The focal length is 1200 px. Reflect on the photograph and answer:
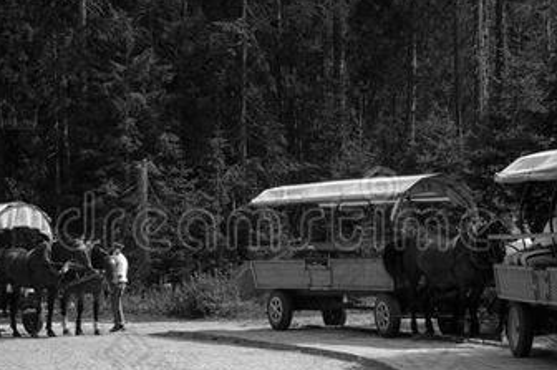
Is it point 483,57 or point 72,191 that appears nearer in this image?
point 483,57

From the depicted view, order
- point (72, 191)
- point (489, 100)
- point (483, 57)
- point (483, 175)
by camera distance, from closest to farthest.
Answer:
point (483, 175) < point (489, 100) < point (483, 57) < point (72, 191)

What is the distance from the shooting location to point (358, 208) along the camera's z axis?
2458cm

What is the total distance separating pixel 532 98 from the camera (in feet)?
83.2

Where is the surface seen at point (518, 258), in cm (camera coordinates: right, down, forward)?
(360, 110, 1799)

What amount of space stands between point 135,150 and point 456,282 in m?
24.6

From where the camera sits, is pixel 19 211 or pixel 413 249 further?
pixel 19 211

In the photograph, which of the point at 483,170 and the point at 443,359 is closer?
the point at 443,359

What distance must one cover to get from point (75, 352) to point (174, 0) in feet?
97.8

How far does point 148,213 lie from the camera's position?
40514 millimetres

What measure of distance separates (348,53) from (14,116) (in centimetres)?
1458

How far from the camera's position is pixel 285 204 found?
25262mm

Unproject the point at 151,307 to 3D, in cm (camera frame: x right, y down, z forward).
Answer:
(-356, 345, 3371)

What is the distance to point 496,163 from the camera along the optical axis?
26.2m

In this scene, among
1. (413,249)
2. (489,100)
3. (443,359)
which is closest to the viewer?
(443,359)

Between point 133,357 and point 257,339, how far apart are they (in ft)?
10.5

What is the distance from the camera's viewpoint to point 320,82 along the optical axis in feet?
172

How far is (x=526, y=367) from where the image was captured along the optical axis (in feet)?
53.9

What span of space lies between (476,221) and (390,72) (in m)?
30.2

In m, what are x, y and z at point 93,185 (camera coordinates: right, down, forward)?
(-6.88, 0.00, 44.73)

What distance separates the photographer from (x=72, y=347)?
2328 centimetres

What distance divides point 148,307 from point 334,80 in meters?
19.6

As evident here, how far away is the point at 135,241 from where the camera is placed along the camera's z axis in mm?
39561
